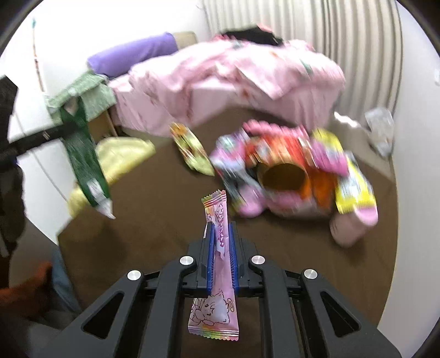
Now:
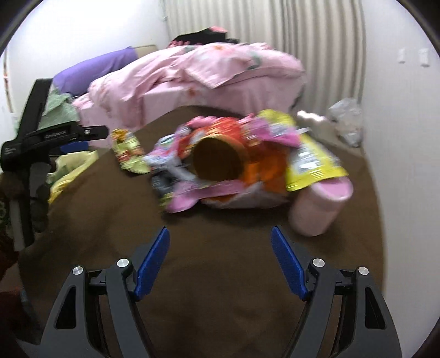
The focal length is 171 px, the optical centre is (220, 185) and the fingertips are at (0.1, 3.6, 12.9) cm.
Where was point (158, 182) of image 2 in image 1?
[227, 186]
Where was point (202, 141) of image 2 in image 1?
[279, 165]
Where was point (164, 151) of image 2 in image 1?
[229, 156]
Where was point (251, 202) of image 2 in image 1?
[305, 215]
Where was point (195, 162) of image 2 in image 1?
[264, 176]
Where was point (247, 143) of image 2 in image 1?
[306, 163]
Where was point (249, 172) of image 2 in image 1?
[305, 188]
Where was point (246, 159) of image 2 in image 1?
[305, 178]
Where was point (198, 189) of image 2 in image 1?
[265, 199]
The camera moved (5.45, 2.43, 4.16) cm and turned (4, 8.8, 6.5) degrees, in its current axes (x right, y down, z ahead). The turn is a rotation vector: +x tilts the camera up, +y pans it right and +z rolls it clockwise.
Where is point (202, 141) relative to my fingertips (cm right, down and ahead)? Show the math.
Same point in image 1: (279, 165)
Lens distortion: small
Corrected for the turn = (279, 165) rotated by (-4, -8.8, -6.5) degrees = (249, 173)
Shift in x = 249 - 202 = 47 px
Pixels from centre = 249 - 220 = 29 px
Depth = (focal length * move right - pixels from centre * move ahead) / shift = (171 * 5.45 - 29 * 4.16) / 47 = (931.95 - 120.64) / 47 = 811.31 / 47 = 17.3 cm
Right of the camera ~ -1.9 cm
Down from the camera ~ -4.6 cm
From the fingertips = (right, down, depth) - fingertips = (-1.9, -4.6, 17.3) - (0.1, 3.6, 12.9) = (-2.0, -8.2, 4.4) cm
Would the fingertips close on that exact spot? no
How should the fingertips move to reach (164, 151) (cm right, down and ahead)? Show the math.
Same point in image 1: (229, 156)
Lens distortion: too large to triangulate
Depth ~ 25.5 cm
Right of the camera ~ -8.8 cm
Down from the camera ~ -5.4 cm
From the fingertips = (right, down, depth) - fingertips = (-8.8, -5.4, 25.5) - (0.1, 3.6, 12.9) = (-8.9, -9.0, 12.6) cm
Would the fingertips close on that exact spot? no
